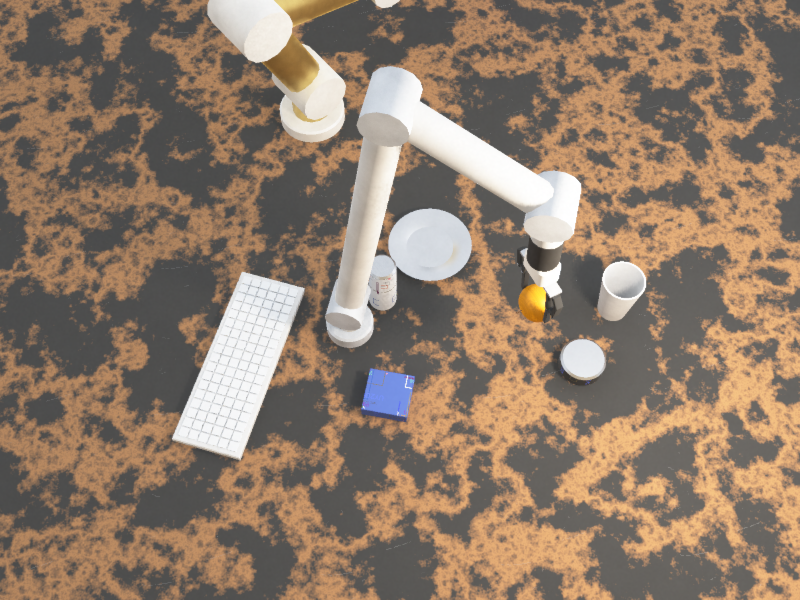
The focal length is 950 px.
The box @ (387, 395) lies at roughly 174 cm from the camera.
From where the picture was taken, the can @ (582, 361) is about 176 cm away.
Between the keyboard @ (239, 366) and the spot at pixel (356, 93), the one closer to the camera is the keyboard @ (239, 366).
